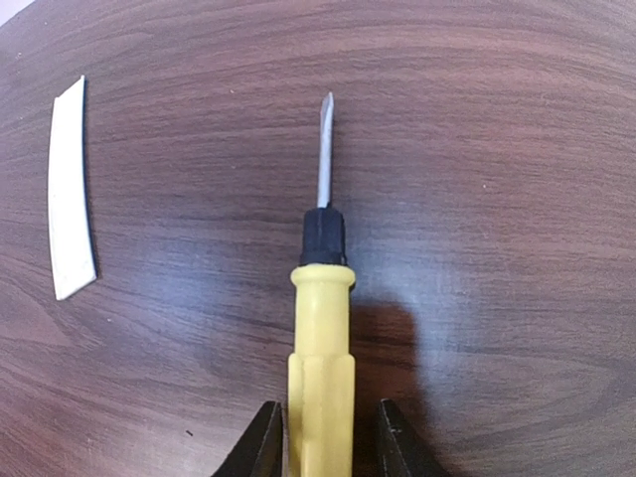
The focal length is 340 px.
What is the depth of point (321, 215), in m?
0.101
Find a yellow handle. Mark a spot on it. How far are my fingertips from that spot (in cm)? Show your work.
Where the fingertips would meet: at (328, 416), depth ≈ 9.2 cm
Yellow handle: at (321, 362), depth ≈ 8.6 cm
Ahead = object depth - fingertip depth = 8.6 - 9.2 = -0.6 cm
Right of the fingertips ≈ -0.2 cm
Down from the fingertips ≈ -2.1 cm
Total distance = sqrt(ahead^2 + right^2 + down^2) = sqrt((-0.6)^2 + (-0.2)^2 + (-2.1)^2) = 2.2 cm
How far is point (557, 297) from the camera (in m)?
0.095
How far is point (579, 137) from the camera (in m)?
0.109
